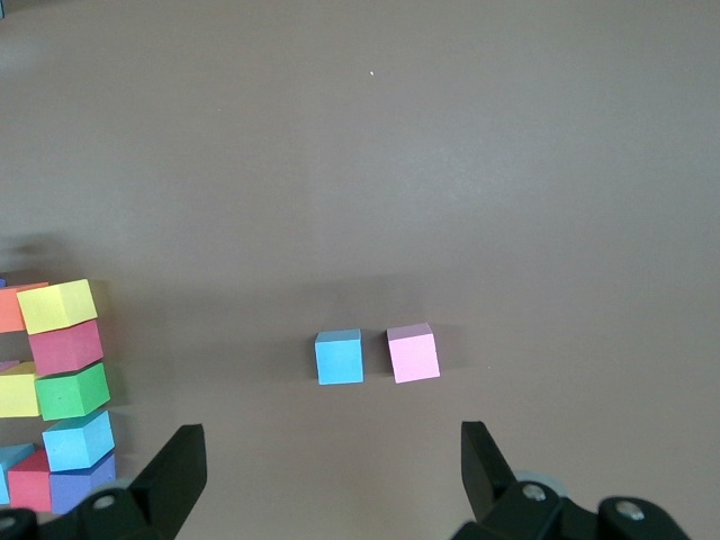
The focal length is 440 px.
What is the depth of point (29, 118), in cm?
62.3
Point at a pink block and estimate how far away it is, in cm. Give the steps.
Location: (69, 349)
Edges: (62, 330), (72, 371)
Size in the image = √((72 - 62)² + (371 - 330)²) = 42 px
Physical size ≈ 5.8 cm
Depth = focal length · physical size / size in the image = 440 · 5.8 / 42 = 60.8 cm
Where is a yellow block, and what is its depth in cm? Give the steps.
Location: (59, 306)
Edges: (53, 286), (61, 328)
Size in the image = √((61 - 53)² + (328 - 286)²) = 43 px
Physical size ≈ 5.8 cm
Depth = focal length · physical size / size in the image = 440 · 5.8 / 43 = 59.3 cm
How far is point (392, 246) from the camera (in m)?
0.62
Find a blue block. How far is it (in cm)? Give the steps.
Location: (339, 348)
Edges: (317, 358), (362, 355)
Size in the image = √((362 - 317)² + (358 - 355)²) = 45 px
Physical size ≈ 6.1 cm
Depth = focal length · physical size / size in the image = 440 · 6.1 / 45 = 59.6 cm
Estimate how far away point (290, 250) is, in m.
0.63
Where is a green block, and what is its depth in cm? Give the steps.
Location: (73, 394)
Edges: (68, 374), (79, 415)
Size in the image = √((79 - 68)² + (415 - 374)²) = 42 px
Physical size ≈ 6.1 cm
Depth = focal length · physical size / size in the image = 440 · 6.1 / 42 = 63.9 cm
